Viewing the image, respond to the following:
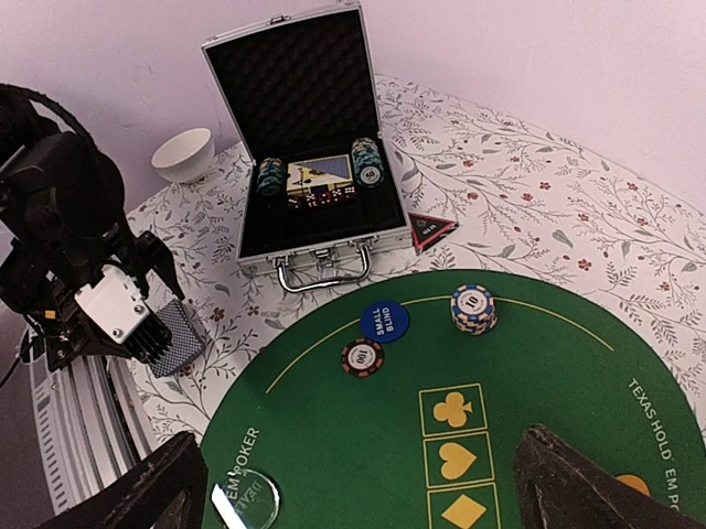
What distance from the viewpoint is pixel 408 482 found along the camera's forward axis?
266mm

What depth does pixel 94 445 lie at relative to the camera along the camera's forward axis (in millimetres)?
318

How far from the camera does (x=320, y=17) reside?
385mm

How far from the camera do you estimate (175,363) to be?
1.155ft

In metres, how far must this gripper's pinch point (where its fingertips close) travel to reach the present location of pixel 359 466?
0.222

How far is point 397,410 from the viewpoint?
309mm

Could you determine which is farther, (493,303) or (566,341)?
(493,303)

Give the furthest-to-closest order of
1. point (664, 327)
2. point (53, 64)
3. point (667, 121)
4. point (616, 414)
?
point (53, 64)
point (667, 121)
point (664, 327)
point (616, 414)

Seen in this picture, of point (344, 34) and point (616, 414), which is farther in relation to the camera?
point (344, 34)

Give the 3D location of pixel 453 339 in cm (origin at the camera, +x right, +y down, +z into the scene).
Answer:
(9.4, 7.4, 34.4)

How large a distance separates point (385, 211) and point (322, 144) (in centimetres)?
16.6

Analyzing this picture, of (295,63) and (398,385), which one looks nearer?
(398,385)

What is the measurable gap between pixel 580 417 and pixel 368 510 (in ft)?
0.645

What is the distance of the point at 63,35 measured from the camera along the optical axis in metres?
0.408

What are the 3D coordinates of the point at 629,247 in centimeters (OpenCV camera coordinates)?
(33.3, -1.8, 37.3)

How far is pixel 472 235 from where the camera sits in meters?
0.428

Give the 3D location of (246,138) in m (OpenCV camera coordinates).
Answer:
(-0.162, -0.186, 0.528)

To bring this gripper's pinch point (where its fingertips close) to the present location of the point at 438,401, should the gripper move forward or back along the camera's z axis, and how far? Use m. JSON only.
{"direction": "forward", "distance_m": 0.215}

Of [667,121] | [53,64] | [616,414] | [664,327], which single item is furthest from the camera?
[53,64]

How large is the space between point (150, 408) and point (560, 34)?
28.33 inches

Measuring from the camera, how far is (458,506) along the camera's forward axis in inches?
9.66

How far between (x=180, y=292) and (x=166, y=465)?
30.6cm

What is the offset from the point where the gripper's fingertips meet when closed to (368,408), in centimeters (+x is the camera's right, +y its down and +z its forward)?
(1.1, 7.7, 22.2)

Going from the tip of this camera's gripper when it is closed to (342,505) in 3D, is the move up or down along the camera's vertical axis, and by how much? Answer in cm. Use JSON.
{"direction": "down", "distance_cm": 14.4}

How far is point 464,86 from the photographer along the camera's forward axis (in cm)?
63.7

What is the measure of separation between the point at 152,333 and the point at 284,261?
0.187 m

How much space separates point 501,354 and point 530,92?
0.449 m
